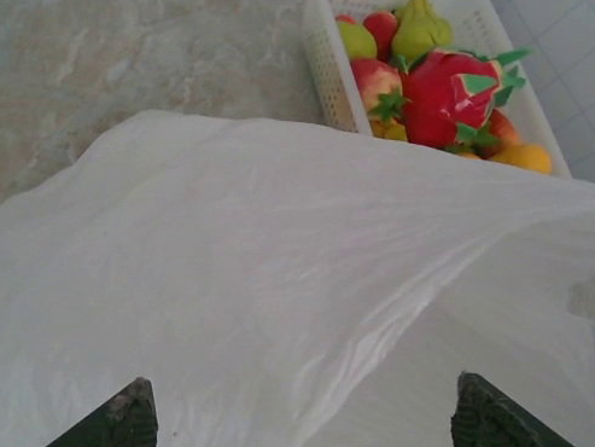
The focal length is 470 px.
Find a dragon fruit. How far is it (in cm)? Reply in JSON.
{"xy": [451, 88], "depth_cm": 44.6}
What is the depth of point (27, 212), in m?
0.38
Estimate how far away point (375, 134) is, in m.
0.46
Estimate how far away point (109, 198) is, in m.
0.39
